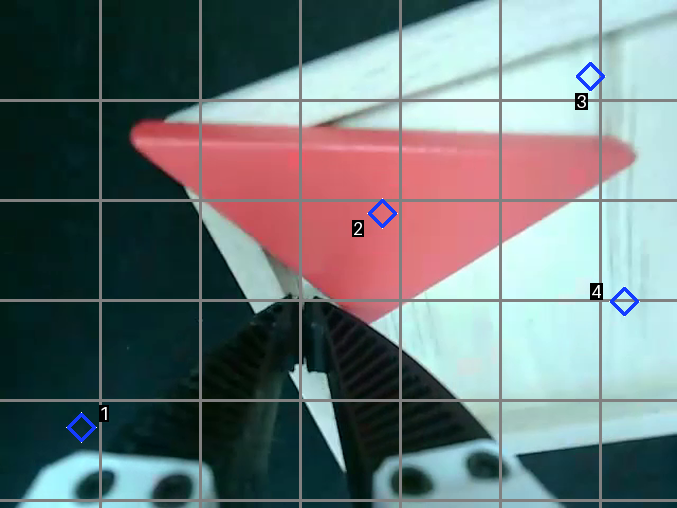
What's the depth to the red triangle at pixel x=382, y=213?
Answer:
4.4 inches
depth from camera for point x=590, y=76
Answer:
3.8 inches
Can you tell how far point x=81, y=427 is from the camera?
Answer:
6.3 inches
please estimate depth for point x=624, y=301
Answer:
4.9 inches
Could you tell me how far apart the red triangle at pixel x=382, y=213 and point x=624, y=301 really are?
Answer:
2.7 inches
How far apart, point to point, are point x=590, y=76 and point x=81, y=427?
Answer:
7.0 inches
